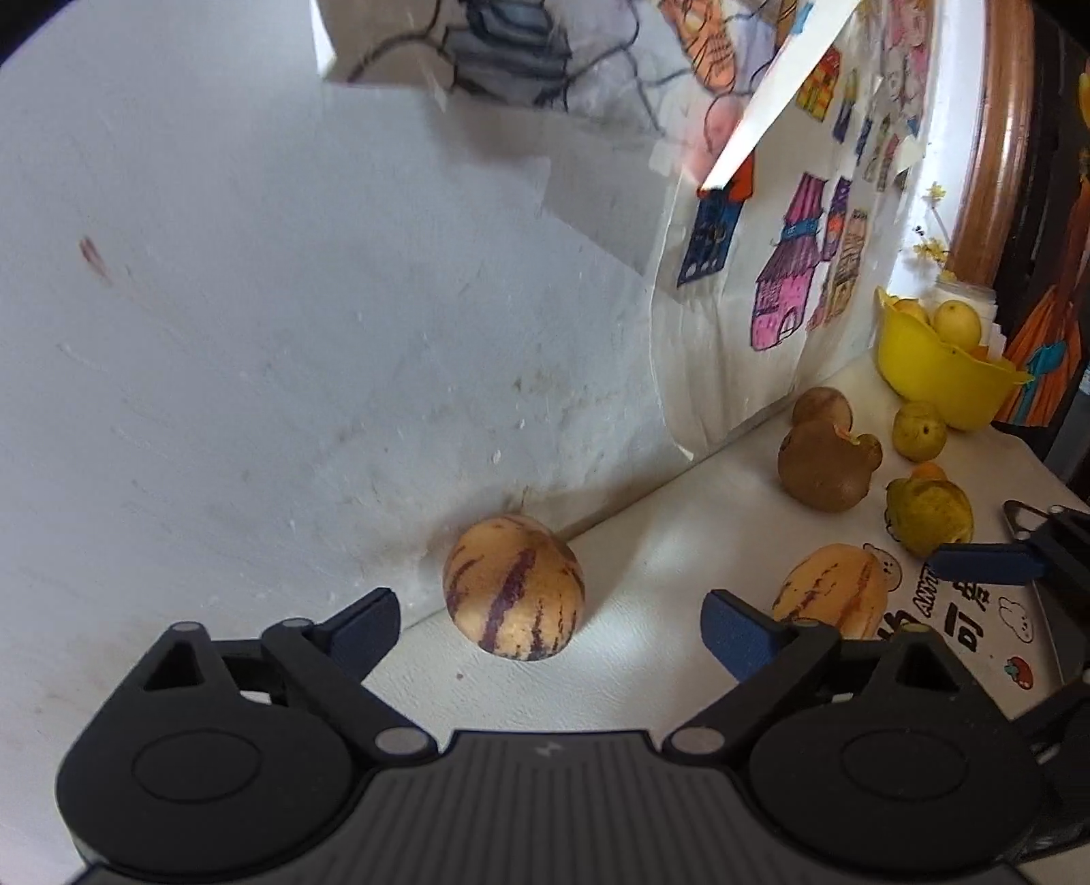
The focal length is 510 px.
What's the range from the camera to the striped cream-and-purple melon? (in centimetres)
It's roughly 15.5 centimetres from the lens.
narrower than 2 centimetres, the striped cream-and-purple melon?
nope
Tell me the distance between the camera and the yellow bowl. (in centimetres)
I'd estimate 38.6 centimetres.
